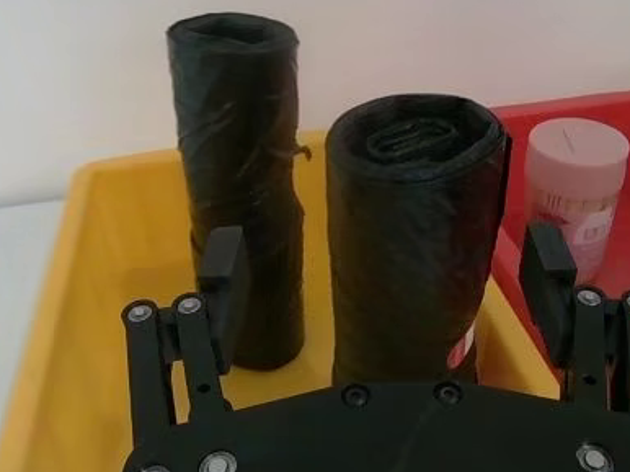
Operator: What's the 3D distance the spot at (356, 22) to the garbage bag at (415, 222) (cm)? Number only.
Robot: 29.0
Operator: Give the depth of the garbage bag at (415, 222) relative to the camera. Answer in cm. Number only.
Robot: 16.2
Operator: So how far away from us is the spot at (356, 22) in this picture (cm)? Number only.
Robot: 41.8
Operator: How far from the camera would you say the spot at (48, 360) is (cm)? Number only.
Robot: 25.3
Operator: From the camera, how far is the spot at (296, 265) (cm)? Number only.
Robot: 31.3
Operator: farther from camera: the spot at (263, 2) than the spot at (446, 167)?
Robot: yep
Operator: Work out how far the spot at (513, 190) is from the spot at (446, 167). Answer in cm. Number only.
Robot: 26.9
